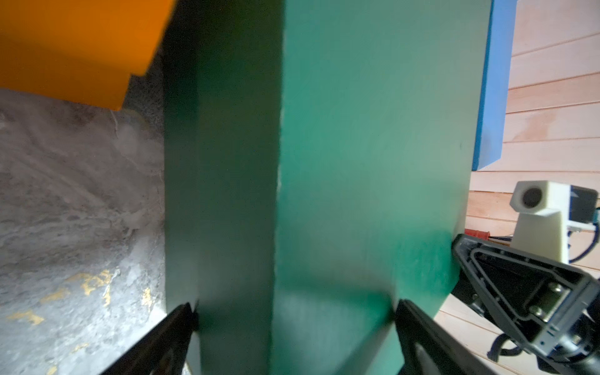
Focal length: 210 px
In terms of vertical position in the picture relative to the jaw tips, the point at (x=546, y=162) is further up.
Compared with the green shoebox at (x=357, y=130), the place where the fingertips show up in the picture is lower.
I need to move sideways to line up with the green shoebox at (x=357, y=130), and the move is 1.7 cm to the right.
